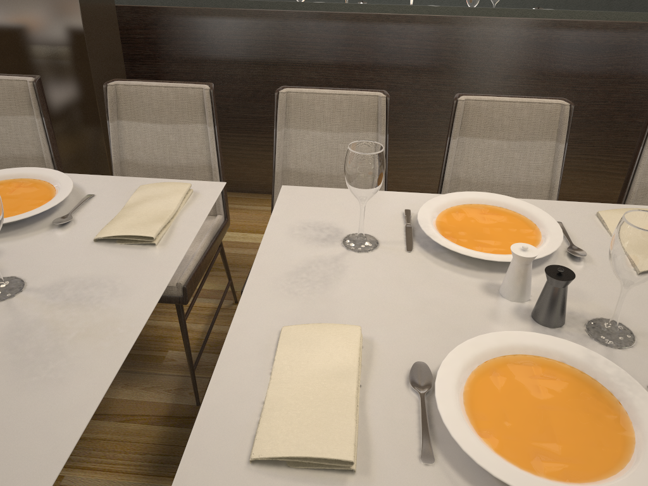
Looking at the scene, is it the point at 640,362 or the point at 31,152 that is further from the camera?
the point at 31,152

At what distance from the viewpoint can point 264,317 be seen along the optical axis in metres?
1.02

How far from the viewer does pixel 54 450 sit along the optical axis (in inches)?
30.1

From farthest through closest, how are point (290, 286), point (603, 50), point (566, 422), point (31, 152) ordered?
point (603, 50), point (31, 152), point (290, 286), point (566, 422)

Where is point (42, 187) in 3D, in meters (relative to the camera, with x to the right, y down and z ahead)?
(-0.72, -0.08, 1.43)

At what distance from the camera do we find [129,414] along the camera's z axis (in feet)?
5.82

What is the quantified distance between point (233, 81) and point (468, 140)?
1480mm

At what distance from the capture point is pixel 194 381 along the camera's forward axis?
177 cm

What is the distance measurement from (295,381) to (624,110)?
253 centimetres

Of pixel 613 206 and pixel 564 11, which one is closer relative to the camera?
pixel 613 206

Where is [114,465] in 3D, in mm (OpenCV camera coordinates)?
(-604, 708, 1614)

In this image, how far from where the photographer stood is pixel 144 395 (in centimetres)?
184

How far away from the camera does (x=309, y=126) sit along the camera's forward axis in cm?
181

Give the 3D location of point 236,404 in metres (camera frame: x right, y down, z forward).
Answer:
(-0.13, 0.28, 0.84)

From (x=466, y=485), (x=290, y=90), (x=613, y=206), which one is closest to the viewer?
(x=466, y=485)

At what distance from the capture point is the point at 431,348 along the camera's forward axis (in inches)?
37.6

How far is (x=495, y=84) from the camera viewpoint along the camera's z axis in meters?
2.74

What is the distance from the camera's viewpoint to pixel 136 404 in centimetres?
181

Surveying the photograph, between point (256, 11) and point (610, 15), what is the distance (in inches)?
66.5

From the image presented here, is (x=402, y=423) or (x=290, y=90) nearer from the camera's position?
(x=402, y=423)

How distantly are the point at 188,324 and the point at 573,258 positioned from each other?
1.46m

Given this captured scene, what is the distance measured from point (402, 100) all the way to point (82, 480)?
2116mm

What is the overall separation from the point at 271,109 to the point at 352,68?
1.56 ft
